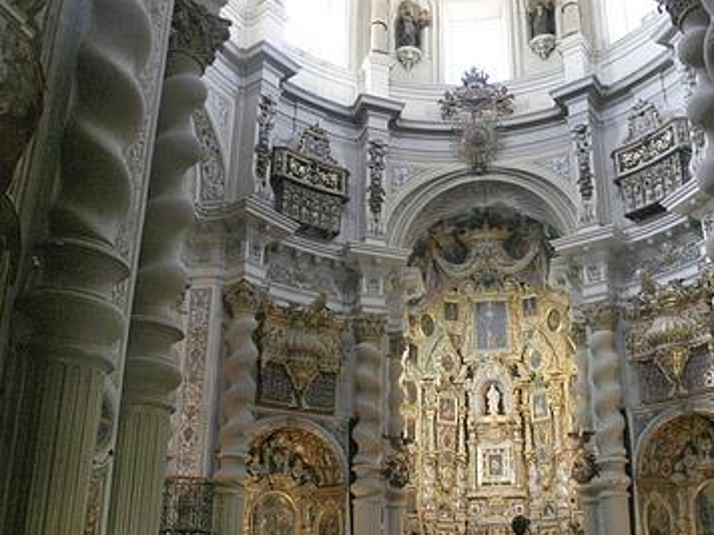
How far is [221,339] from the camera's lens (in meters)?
14.5

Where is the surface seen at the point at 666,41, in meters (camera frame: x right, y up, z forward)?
(5.94, 4.35, 15.21)

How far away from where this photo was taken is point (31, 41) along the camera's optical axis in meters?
4.92

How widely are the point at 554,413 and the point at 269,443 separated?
7.28 metres

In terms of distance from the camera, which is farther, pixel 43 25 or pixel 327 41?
pixel 327 41

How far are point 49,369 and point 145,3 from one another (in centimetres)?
261

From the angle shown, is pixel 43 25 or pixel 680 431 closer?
pixel 43 25

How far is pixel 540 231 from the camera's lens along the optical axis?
18745 mm

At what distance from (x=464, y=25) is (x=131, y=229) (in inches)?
605

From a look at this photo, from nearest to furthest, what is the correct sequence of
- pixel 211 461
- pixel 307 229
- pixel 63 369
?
pixel 63 369 < pixel 211 461 < pixel 307 229

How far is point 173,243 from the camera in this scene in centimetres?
674

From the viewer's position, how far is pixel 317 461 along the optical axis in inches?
609

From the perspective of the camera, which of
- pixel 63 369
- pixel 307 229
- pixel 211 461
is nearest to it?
pixel 63 369

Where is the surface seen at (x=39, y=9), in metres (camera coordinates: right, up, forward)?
(-1.86, 1.52, 5.01)

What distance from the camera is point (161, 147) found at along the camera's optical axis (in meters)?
6.77

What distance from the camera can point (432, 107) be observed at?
18.6 m

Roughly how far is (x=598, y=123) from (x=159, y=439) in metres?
13.2

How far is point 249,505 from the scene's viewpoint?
14.5 meters

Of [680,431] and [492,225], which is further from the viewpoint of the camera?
[492,225]

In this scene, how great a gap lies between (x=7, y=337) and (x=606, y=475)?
1262 centimetres

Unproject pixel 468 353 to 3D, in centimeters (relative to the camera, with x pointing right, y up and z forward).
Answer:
(276, -213, 1987)

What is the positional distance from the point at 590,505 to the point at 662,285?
14.6 feet

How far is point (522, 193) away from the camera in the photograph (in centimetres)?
1772
